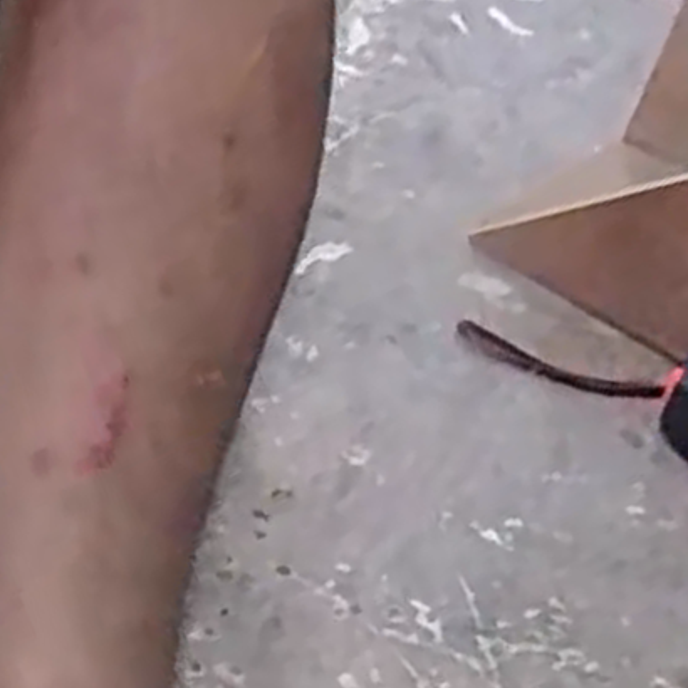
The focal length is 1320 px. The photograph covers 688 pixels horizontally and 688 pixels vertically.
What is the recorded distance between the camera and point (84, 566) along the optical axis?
27.4 centimetres

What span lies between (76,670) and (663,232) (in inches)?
20.14

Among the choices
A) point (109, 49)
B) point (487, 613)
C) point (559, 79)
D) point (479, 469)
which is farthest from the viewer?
point (559, 79)

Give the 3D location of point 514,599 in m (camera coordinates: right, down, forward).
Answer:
(0.074, 0.113, 0.589)

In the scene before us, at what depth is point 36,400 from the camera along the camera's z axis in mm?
288

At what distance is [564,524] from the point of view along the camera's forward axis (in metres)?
0.630

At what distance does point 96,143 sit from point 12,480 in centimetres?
7.9

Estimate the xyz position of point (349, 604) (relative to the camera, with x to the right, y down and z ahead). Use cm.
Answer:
(0.2, 11.3, 56.9)

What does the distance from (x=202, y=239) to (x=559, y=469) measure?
0.390m

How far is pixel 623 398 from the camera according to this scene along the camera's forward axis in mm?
697

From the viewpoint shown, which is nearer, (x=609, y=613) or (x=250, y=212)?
(x=250, y=212)

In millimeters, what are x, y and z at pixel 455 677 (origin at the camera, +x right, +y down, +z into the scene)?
(46, 139, 550)

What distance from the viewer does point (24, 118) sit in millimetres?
311

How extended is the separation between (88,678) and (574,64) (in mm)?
803

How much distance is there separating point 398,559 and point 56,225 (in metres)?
0.337

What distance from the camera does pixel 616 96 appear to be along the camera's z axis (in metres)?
0.951

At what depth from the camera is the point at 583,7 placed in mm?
1058

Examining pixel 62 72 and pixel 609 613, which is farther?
pixel 609 613

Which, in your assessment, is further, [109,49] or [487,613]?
[487,613]

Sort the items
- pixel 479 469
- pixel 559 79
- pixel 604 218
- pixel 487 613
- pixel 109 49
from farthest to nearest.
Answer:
pixel 559 79 > pixel 604 218 > pixel 479 469 > pixel 487 613 > pixel 109 49

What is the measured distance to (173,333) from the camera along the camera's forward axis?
0.301 m

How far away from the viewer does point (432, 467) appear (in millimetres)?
650

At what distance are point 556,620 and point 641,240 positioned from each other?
0.233 metres
